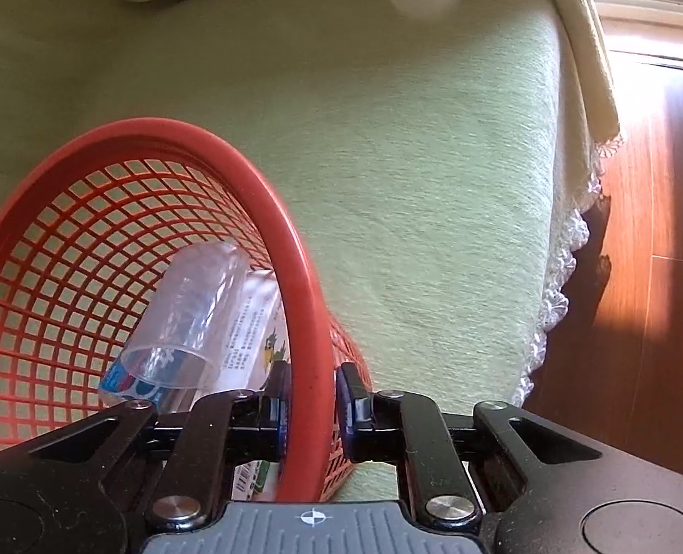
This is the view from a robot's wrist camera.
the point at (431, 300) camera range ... 26.4 cm
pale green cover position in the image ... (408, 180)
